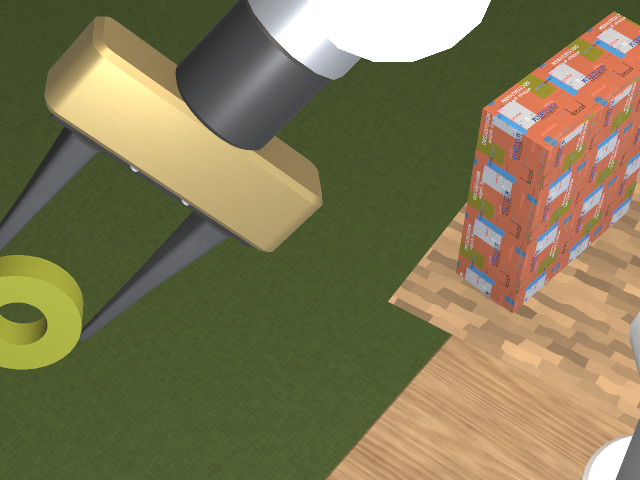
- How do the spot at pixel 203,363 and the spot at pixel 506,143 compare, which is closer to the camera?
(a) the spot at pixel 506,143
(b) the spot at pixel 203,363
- a
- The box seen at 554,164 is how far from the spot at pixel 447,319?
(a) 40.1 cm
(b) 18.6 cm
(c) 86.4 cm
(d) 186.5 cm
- b
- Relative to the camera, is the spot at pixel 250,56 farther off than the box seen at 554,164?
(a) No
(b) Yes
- a
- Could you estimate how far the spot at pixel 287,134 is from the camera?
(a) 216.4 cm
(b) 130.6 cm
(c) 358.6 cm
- a
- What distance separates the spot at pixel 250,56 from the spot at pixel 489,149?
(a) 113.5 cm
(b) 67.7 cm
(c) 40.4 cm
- c
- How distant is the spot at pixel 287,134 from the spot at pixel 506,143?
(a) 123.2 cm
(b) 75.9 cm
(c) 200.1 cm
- a
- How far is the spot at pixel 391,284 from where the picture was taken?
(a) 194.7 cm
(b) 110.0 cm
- a
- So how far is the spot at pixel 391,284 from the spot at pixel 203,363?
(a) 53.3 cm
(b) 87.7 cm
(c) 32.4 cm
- c
